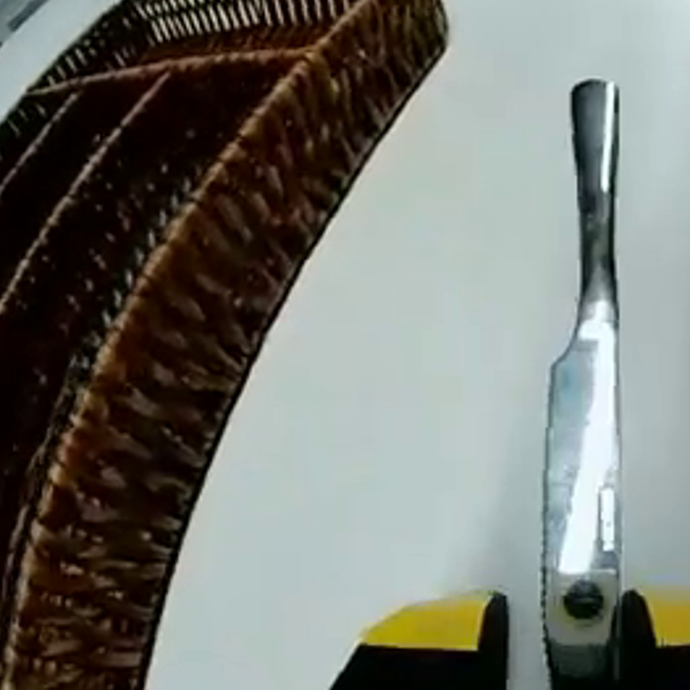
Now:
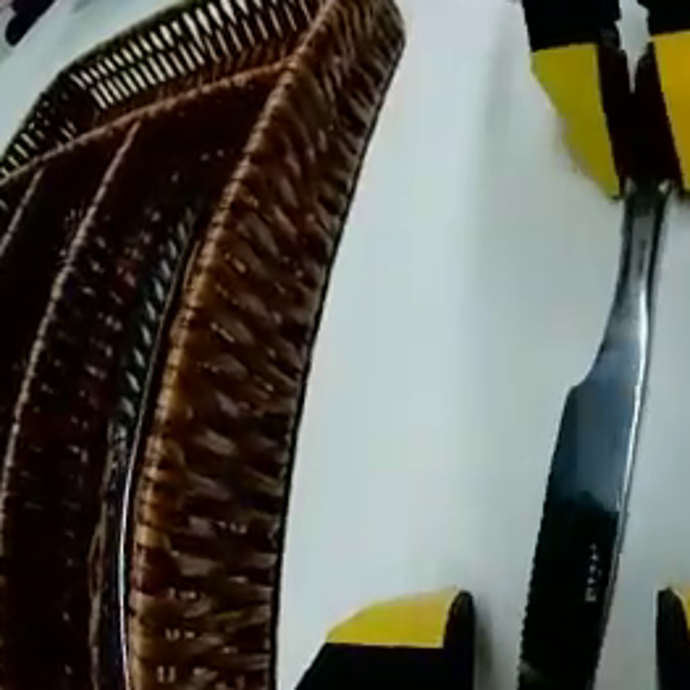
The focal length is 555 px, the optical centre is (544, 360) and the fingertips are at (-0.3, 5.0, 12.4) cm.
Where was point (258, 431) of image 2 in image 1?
[190, 404]
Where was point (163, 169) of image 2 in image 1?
[181, 124]
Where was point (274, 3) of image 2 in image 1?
out of view
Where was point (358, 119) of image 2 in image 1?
[370, 119]
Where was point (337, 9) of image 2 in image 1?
[372, 5]
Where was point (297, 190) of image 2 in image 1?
[285, 180]
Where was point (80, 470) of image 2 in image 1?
[36, 391]
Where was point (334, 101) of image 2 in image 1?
[349, 97]
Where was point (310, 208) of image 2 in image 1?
[295, 200]
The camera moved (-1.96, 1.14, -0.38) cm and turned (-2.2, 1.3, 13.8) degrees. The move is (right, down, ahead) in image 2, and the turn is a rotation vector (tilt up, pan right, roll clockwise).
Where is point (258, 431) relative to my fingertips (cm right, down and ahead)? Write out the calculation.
In image 1: (190, 404)
Lens distortion: too large to triangulate
Depth ≈ 13.3 cm
Right of the camera ≈ -7.6 cm
Down from the camera ≈ 1.9 cm
Offset = (right, down, depth) - fingertips = (-7.6, 1.9, 13.3) - (-0.3, 5.0, 12.4) = (-7.3, -3.1, 0.9) cm
Would closing now pinch that exact spot? no
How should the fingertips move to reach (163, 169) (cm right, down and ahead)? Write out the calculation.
In image 1: (181, 124)
Lens distortion: too large to triangulate
Depth ≈ 17.5 cm
Right of the camera ≈ -15.4 cm
Down from the camera ≈ -7.7 cm
Offset = (right, down, depth) - fingertips = (-15.4, -7.7, 17.5) - (-0.3, 5.0, 12.4) = (-15.1, -12.7, 5.1) cm
Would closing now pinch that exact spot? no
